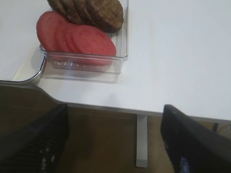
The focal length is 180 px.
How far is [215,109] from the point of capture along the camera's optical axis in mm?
291

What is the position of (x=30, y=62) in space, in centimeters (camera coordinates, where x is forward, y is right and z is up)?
(30.5, -14.7, 3.1)

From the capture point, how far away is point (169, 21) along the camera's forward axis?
1.290ft

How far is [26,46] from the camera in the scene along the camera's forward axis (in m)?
0.322

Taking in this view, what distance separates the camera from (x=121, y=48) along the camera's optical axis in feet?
1.111

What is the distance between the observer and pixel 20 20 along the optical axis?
1.160 feet

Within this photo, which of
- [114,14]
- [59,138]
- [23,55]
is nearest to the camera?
[59,138]

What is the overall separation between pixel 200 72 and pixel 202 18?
15.5cm

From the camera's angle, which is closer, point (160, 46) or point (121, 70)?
point (121, 70)

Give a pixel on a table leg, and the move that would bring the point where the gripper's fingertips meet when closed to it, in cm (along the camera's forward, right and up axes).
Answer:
(141, 141), offset (97.0, 15.6, -34.7)

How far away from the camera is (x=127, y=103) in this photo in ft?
0.930

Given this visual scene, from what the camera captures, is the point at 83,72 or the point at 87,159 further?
the point at 87,159

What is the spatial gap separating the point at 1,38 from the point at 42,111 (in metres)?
0.915

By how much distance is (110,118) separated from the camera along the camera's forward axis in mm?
1166

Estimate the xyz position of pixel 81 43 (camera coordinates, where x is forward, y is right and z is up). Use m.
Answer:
(0.280, -0.056, 0.060)

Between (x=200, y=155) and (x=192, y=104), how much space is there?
23.8cm

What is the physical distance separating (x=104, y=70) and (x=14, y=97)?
1117 mm

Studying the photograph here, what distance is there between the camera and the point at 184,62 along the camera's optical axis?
0.337m
